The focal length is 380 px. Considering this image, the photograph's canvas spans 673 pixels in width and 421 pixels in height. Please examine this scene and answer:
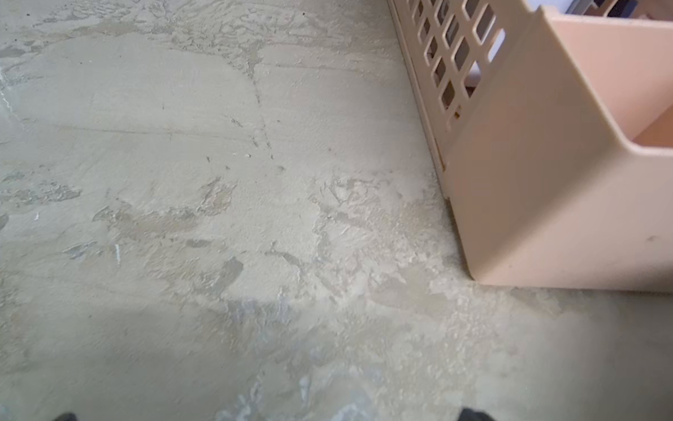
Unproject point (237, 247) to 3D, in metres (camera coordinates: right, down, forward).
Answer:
(-0.052, 0.018, 0.189)

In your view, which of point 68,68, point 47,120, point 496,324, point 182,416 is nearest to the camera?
point 182,416

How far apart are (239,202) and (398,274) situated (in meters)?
0.091

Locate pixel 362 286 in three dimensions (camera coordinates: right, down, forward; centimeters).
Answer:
(1.1, 3.5, 19.0)

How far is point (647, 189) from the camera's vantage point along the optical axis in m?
0.140

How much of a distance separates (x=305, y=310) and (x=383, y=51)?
210 millimetres

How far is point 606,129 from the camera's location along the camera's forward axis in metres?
0.133

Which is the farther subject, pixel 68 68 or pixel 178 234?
pixel 68 68

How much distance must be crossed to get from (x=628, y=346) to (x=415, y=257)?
100 mm

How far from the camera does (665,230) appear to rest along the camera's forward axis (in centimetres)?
16.2

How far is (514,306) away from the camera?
0.654ft

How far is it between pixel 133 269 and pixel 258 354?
0.073 m

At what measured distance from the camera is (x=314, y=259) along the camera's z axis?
193 millimetres

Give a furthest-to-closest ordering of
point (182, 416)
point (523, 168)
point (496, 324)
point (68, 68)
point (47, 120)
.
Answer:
point (68, 68) > point (47, 120) > point (496, 324) > point (523, 168) > point (182, 416)

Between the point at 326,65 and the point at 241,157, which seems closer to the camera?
the point at 241,157

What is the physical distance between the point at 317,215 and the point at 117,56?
0.189 meters

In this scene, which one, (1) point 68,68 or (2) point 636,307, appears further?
(1) point 68,68

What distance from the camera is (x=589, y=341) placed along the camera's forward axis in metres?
0.196

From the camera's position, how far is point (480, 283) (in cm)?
20.3

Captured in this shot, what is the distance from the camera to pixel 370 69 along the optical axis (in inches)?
11.47

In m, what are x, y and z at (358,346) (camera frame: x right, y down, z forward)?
(0.008, 0.057, 0.172)

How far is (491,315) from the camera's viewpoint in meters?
0.194

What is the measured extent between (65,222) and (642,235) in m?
0.255
